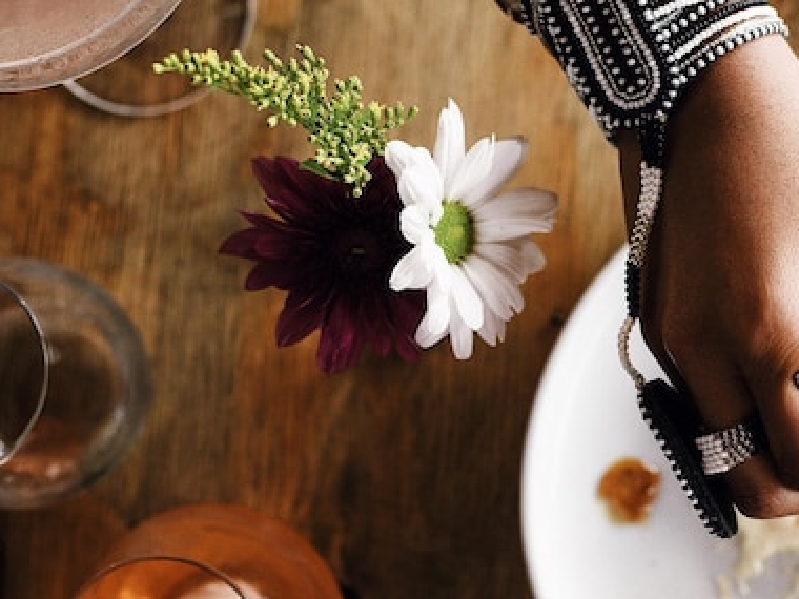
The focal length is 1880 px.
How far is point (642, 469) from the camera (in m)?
0.688
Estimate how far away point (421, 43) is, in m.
0.694
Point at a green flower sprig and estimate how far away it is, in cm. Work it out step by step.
Pixel: (303, 106)
Edges: (171, 53), (385, 143)
Size in pixels = sqrt((385 - 171)^2 + (143 - 53)^2) = 232 px
Real size ≈ 6.5 cm
Distance = focal length * real size / size in pixels = 1880 * 6.5 / 232 = 52.7 cm
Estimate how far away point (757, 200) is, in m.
0.569
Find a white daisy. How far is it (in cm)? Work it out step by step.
Pixel: (465, 232)
Edges: (453, 101), (472, 352)
Size in pixels = sqrt((472 - 453)^2 + (352 - 101)^2) = 252 px
Real size ≈ 7.5 cm
Distance = focal length * real size / size in pixels = 1880 * 7.5 / 252 = 56.0 cm
